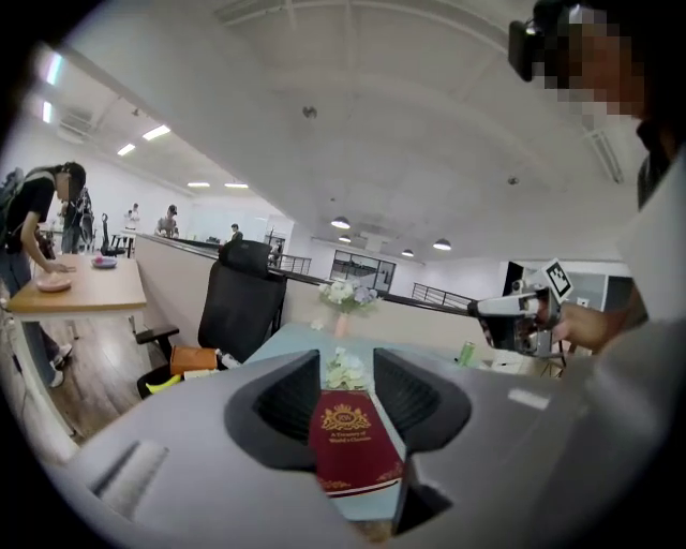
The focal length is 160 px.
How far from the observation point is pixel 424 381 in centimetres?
6.4

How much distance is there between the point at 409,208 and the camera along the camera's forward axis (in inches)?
171.36

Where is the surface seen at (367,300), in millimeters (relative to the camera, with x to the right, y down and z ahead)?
(109, 149, 791)

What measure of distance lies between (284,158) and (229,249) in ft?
9.171

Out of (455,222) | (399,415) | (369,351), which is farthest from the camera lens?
(455,222)

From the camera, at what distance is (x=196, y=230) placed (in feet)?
13.999

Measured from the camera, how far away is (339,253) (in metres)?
7.195

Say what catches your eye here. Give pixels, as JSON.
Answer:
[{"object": "book", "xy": [351, 445]}]

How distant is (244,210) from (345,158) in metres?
3.509

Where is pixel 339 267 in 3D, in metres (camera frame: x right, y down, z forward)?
(-0.271, -0.159, 7.182)

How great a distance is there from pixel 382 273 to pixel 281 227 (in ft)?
15.196

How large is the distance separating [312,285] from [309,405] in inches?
31.70

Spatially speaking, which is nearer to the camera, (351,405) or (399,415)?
(399,415)

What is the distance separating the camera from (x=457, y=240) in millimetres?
4642

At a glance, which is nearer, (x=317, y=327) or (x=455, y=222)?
(x=317, y=327)

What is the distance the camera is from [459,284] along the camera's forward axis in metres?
4.864

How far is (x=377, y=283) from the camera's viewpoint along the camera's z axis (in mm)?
7211

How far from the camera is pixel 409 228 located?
17.794 ft
